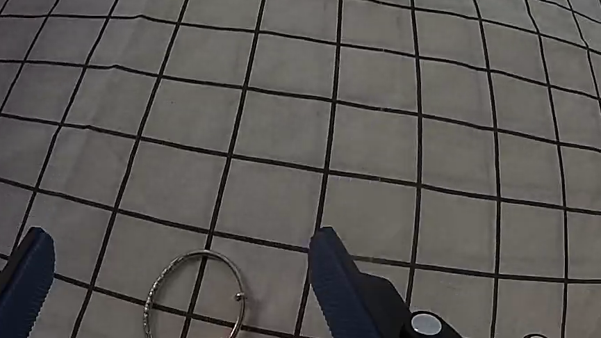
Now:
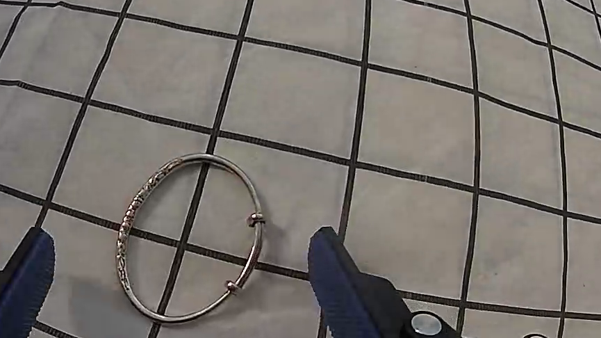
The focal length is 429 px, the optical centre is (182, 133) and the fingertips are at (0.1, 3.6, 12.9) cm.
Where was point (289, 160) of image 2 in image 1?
[266, 252]
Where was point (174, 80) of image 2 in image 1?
[180, 191]
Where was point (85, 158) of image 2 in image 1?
[116, 253]
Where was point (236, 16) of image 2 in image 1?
[226, 136]
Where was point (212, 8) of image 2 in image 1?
[208, 129]
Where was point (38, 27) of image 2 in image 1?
[73, 147]
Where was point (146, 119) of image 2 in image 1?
[159, 223]
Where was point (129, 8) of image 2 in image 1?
[143, 132]
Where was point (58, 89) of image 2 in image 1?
[93, 200]
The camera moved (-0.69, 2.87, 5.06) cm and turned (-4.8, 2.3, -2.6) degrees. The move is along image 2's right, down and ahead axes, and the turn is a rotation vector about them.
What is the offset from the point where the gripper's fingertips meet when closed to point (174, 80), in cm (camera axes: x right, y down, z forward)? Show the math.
Match in image 1: (180, 191)
Lens distortion: small
Without the rotation = (180, 191) rotated by (4.8, -2.3, 2.6) degrees = (161, 154)
Parallax in y = 154 - 80 = 74 px
Pixels from centre = 154 - 133 = 21 px
Depth = (focal length × move down - pixels from centre × move ahead) / parallax = (429 × 2.87 - 21 × 5.06) / 74 = (1231.23 - 106.26) / 74 = 1124.97 / 74 = 15.2 cm
Right of the camera = (x - centre x) × depth / focal length = (174 - 182) × 15.2 / 429 = -0.3 cm
Down from the camera = (y - centre y) × depth / focal length = (80 - 133) × 15.2 / 429 = -1.9 cm
Offset = (right, down, depth) - fingertips = (-0.3, -1.9, 15.2) - (0.1, 3.6, 12.9) = (-0.4, -5.5, 2.3) cm
If I closed now, would that point be between the fingertips? no
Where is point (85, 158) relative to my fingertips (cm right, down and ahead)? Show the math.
Match in image 1: (116, 253)
Lens distortion: too large to triangulate
Depth ≈ 13.8 cm
Right of the camera = (x - centre x) × depth / focal length = (85 - 182) × 13.8 / 429 = -3.1 cm
Down from the camera = (y - centre y) × depth / focal length = (158 - 133) × 13.8 / 429 = 0.8 cm
Offset = (right, down, depth) - fingertips = (-3.1, 0.8, 13.8) - (0.1, 3.6, 12.9) = (-3.2, -2.8, 0.9) cm
If I closed now, would that point be between the fingertips? no
